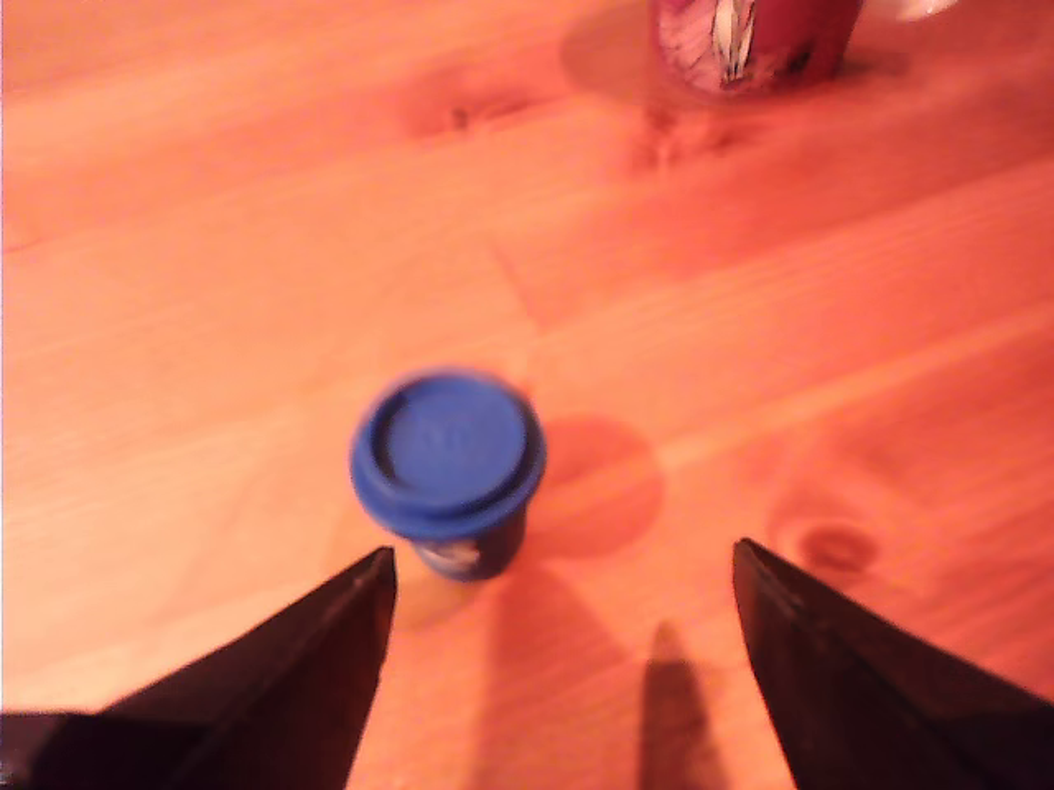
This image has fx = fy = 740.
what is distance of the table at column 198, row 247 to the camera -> Approximately 22.8 centimeters.
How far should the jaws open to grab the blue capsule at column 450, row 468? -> Approximately 3.5 centimeters.
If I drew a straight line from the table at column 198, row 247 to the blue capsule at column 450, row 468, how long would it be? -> Approximately 14.3 centimeters.
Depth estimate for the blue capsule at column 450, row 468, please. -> Approximately 13.1 centimeters.
